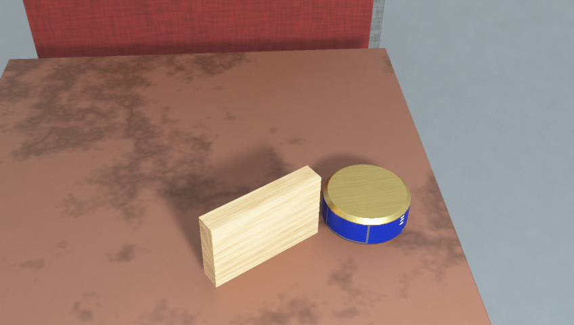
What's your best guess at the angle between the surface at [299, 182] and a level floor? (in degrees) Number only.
0

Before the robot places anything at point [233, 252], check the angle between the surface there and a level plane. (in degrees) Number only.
90

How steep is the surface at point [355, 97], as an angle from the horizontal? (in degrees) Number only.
0

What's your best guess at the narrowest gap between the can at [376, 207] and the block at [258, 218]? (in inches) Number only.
0.4

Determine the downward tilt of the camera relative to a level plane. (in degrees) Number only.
40

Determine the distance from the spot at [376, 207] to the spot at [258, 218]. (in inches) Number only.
4.7

